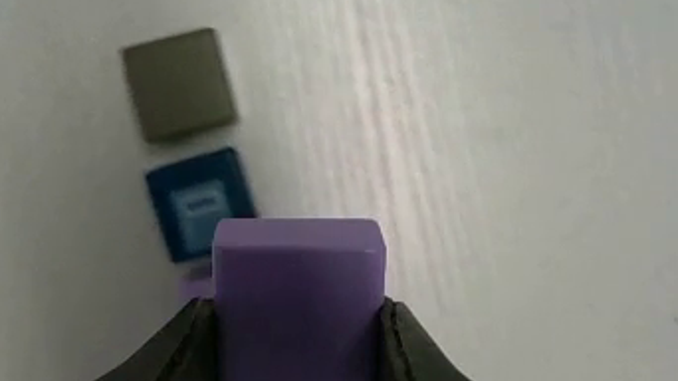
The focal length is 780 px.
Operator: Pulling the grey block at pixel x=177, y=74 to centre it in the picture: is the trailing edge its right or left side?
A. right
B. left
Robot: B
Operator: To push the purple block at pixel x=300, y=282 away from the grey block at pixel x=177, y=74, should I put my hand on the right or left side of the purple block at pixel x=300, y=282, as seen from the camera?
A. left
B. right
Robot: A
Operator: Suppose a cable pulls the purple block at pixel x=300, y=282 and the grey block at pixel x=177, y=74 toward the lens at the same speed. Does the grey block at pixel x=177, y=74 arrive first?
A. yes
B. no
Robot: B
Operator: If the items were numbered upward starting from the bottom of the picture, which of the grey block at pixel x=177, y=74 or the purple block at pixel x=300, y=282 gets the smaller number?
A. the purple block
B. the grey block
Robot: A
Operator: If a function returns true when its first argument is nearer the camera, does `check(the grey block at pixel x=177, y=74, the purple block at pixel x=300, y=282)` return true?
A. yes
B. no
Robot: B
